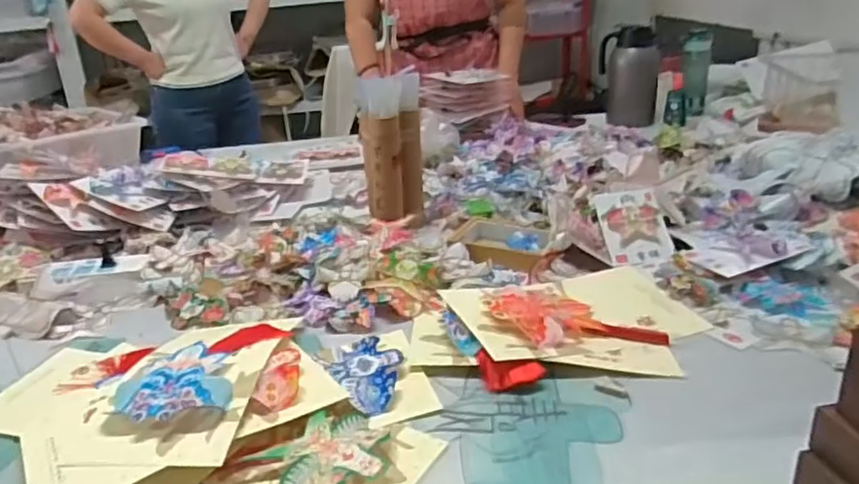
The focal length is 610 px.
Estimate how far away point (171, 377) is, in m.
0.659
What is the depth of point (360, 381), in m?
0.735
